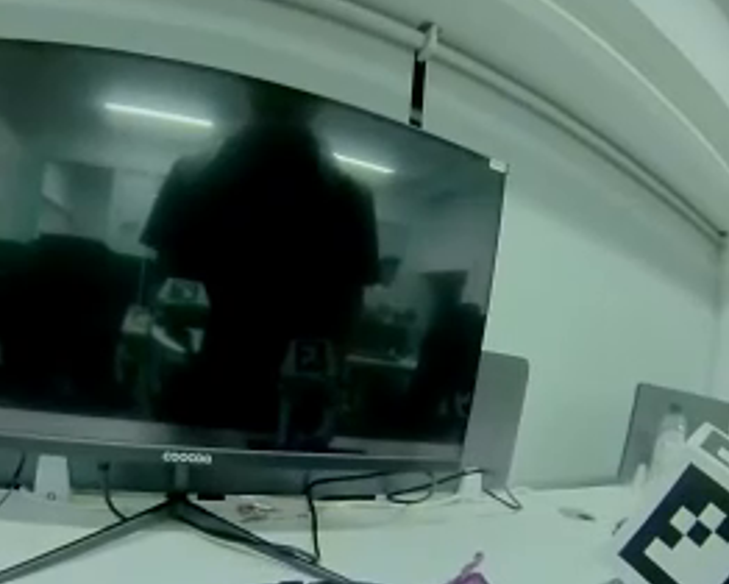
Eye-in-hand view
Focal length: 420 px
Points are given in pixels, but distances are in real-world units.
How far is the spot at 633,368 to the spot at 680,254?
about 1.9 ft
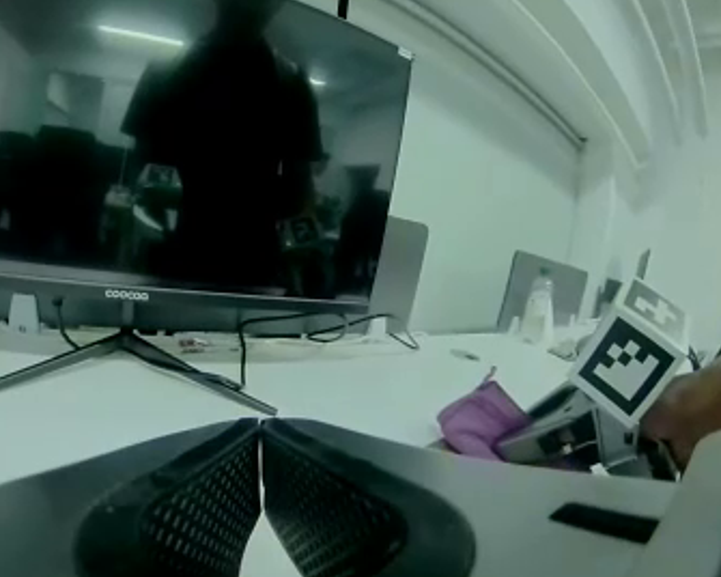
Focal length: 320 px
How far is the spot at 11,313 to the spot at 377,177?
about 1.7 ft
